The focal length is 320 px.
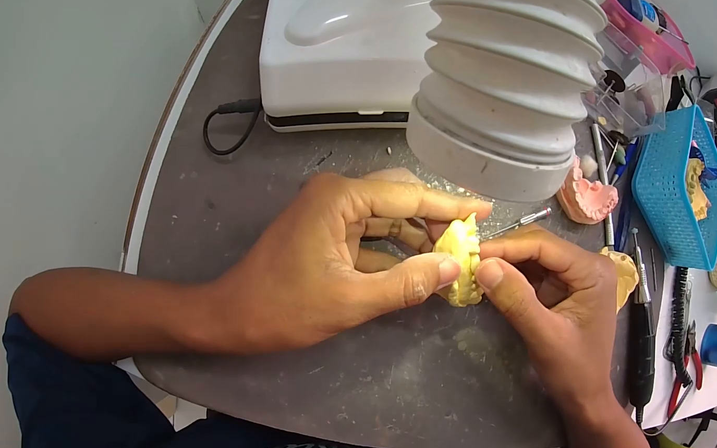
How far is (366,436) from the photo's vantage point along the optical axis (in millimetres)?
190

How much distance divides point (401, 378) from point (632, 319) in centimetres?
23.2

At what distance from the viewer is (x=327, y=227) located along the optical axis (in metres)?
0.139

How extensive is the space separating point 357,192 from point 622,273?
0.228m

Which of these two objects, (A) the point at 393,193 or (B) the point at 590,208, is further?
(B) the point at 590,208

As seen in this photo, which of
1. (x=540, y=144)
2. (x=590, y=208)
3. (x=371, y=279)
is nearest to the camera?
(x=540, y=144)

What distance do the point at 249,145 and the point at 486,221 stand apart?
0.178 meters

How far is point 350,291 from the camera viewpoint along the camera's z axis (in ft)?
0.430

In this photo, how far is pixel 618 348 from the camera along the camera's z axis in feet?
0.685

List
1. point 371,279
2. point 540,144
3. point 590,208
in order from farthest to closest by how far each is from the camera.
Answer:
point 590,208 > point 371,279 > point 540,144

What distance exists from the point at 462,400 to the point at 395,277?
0.135 m

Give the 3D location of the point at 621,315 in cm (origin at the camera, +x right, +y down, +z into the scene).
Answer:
(24.3, 8.0, 21.3)

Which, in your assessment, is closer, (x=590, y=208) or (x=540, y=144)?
(x=540, y=144)

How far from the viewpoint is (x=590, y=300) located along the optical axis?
0.133m

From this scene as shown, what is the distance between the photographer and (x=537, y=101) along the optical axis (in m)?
0.072

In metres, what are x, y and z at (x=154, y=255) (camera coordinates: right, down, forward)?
(-0.150, 0.020, 0.200)

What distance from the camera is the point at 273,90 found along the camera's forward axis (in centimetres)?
16.6

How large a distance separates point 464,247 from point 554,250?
51 millimetres

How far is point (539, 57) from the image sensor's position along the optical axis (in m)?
0.064

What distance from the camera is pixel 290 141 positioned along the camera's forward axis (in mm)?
218

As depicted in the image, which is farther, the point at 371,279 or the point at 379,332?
the point at 379,332

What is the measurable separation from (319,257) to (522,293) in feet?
0.315

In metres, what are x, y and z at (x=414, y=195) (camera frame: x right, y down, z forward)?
(0.026, -0.013, 0.148)
